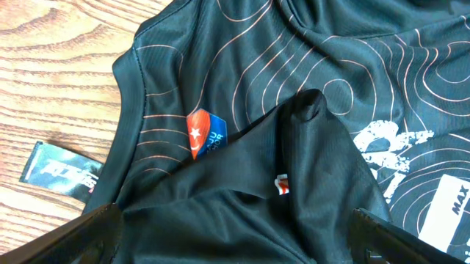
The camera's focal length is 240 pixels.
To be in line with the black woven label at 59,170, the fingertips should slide 113 mm left.
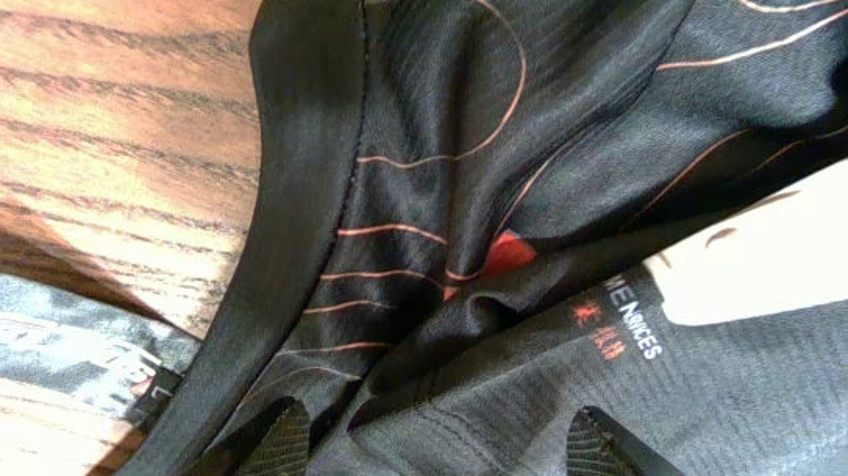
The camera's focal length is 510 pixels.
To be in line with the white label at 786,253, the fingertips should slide 63 mm right.
